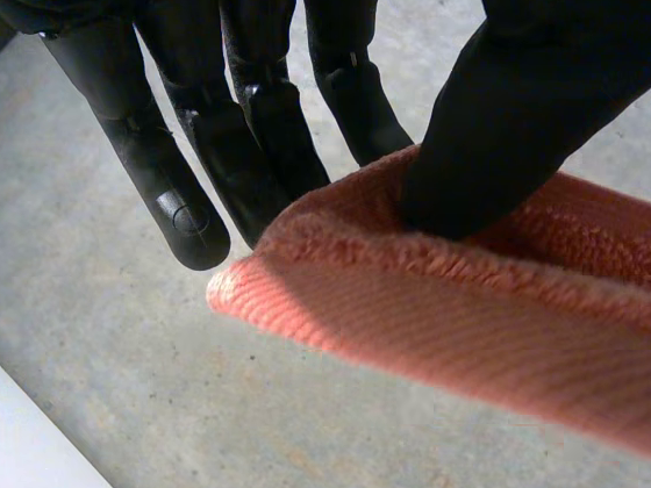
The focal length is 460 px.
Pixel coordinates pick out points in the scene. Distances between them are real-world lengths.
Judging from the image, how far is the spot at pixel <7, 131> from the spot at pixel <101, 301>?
Approx. 54.6 cm
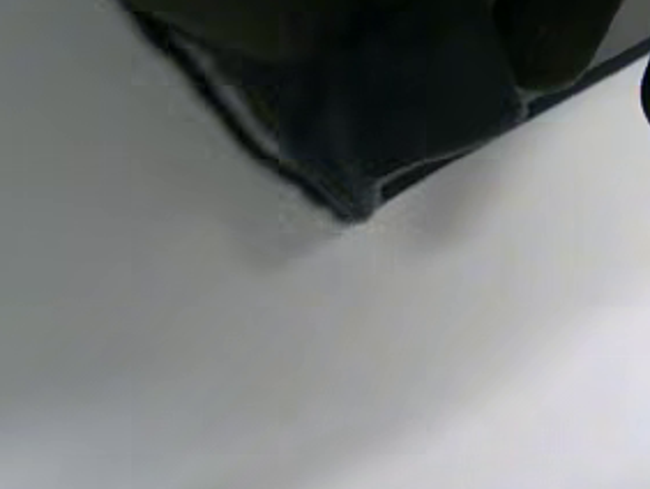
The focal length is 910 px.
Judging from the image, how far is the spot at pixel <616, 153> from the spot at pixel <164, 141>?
Approx. 10.6 cm
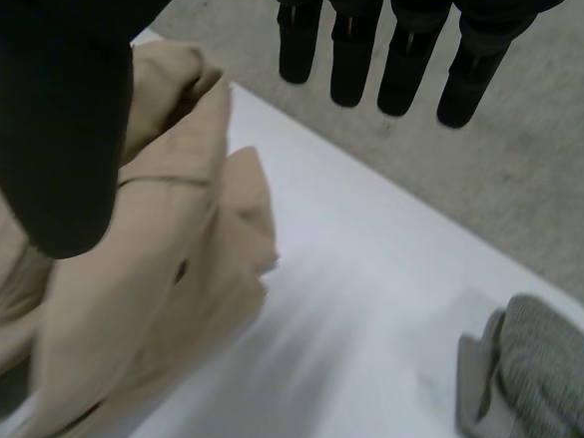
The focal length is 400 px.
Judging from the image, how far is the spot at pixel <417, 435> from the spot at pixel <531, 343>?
Approx. 13.0 cm
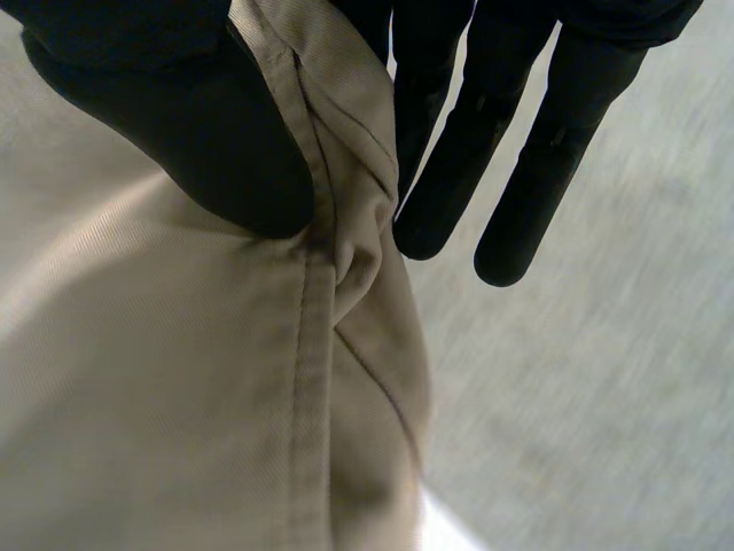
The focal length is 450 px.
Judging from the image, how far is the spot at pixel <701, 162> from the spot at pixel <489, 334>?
Approx. 36.4 cm
